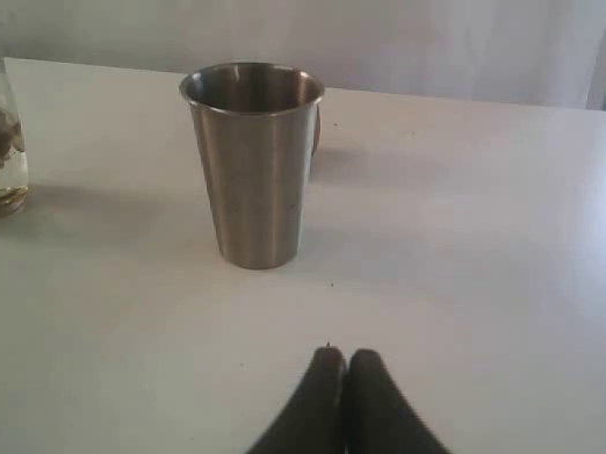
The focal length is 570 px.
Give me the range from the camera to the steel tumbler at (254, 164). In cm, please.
34.3 centimetres
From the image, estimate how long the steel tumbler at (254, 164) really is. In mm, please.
137 millimetres
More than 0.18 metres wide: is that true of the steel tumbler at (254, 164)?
Nope
